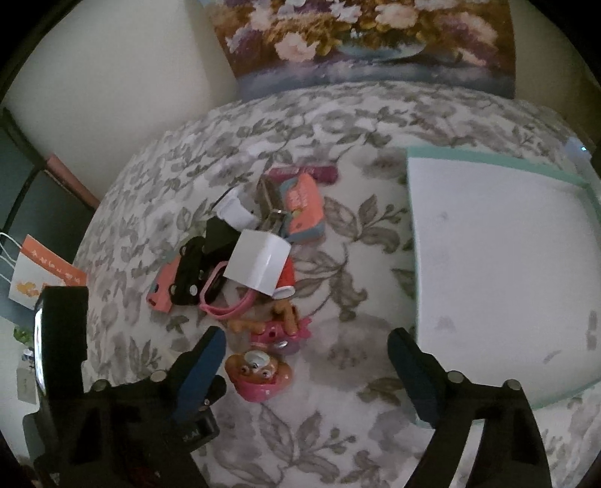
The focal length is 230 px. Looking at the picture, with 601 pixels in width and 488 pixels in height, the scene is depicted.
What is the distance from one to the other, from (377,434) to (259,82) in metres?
0.59

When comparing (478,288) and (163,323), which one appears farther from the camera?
(163,323)

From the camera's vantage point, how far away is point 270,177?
0.836ft

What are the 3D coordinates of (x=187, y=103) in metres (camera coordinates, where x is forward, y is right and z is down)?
(0.478, -0.335, -0.461)

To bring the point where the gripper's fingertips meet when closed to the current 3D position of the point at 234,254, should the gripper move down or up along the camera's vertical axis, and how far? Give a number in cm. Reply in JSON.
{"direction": "up", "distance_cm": 4.4}

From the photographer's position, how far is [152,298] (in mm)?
216

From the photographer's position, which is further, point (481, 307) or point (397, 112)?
point (397, 112)

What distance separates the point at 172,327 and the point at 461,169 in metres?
0.35

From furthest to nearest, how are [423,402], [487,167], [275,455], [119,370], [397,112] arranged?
[397,112], [119,370], [487,167], [275,455], [423,402]

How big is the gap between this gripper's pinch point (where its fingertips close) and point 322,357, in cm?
5.2

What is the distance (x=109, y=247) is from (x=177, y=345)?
0.32m

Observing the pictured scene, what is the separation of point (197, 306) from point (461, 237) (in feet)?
0.85

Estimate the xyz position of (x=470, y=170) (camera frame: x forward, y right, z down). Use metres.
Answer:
(0.183, 0.174, -0.099)

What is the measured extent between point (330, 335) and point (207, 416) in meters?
0.11

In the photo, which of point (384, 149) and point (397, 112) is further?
point (397, 112)

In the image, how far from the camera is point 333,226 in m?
0.21

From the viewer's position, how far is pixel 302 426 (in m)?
0.14

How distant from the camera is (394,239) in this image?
7.42 inches

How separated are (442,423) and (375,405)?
0.11m

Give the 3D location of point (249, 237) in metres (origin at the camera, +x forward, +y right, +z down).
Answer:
(0.175, -0.042, -0.021)

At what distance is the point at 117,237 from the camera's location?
0.35 meters

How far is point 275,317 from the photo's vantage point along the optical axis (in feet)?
0.58

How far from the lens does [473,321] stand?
5.44 inches

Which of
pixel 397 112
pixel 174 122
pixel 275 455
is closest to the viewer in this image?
pixel 275 455

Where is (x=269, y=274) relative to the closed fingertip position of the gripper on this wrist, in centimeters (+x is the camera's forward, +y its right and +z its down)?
(3.7, -2.6, -2.9)

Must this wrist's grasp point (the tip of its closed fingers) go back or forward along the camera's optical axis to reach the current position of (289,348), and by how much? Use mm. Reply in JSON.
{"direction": "forward", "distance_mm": 31}

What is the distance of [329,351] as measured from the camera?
0.545 feet
